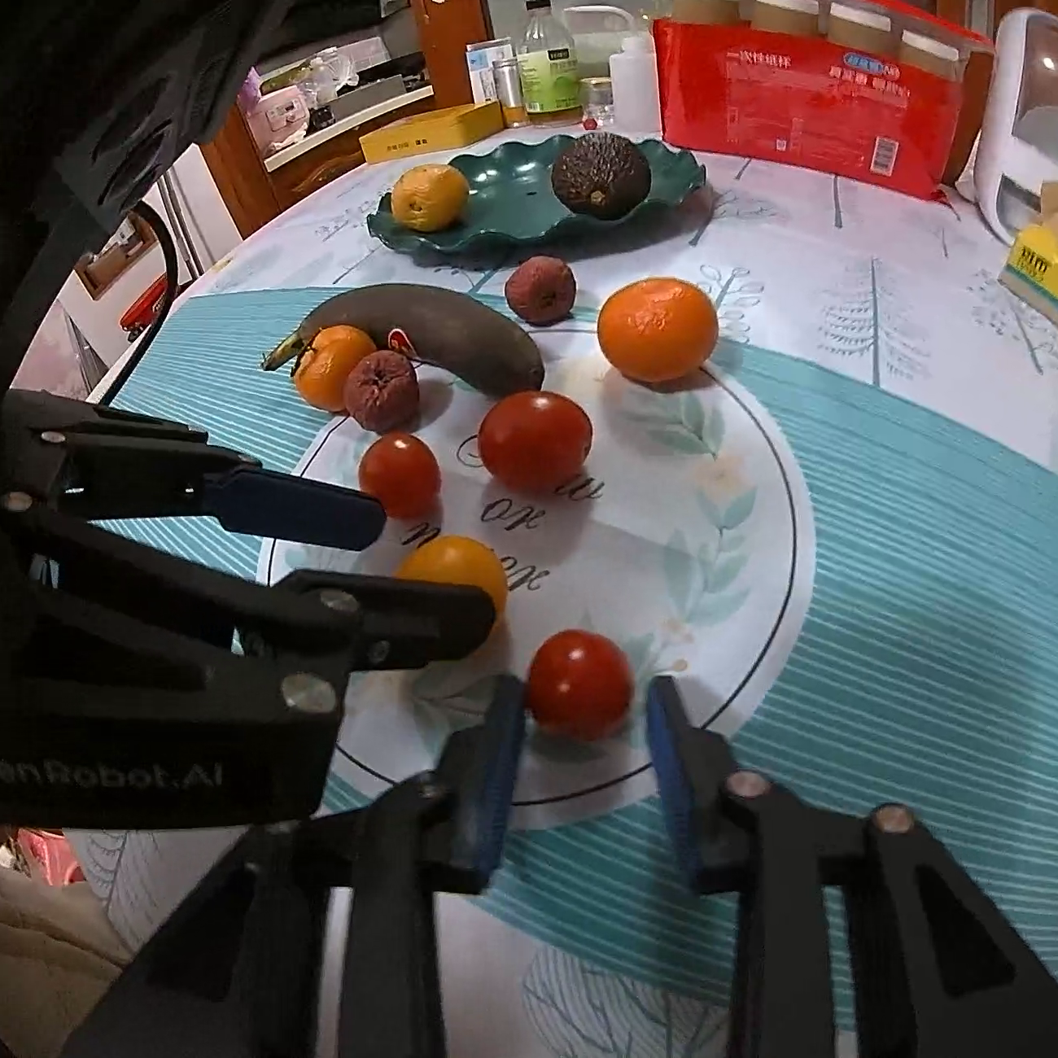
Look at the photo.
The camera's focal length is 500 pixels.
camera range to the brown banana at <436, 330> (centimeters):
17.7
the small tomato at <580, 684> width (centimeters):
2.5
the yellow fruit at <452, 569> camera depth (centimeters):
12.4
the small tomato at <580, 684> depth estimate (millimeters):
107
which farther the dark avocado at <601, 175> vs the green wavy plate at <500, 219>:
green wavy plate
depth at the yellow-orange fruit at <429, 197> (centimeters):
24.5
